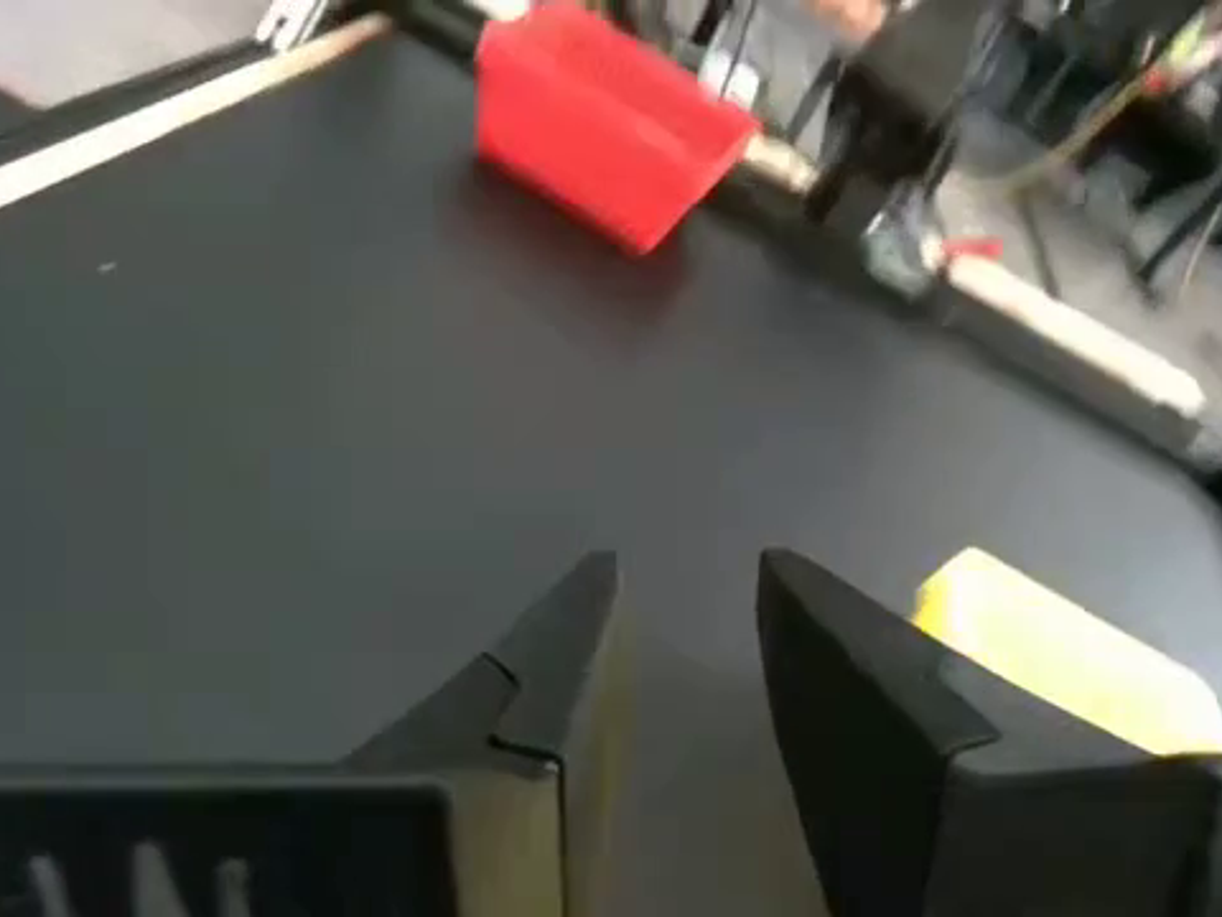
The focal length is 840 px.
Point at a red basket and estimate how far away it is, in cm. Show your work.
Location: (604, 126)
Edge pixels: (480, 47), (705, 190)
Size in pixels = √((705 - 480)² + (190 - 47)²) = 267 px
True size ≈ 15.2 cm
Distance = focal length × true size / size in pixels = 840 × 15.2 / 267 = 47.8 cm
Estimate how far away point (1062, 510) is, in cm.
51.4
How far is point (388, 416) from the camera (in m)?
0.335
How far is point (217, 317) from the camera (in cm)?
33.3
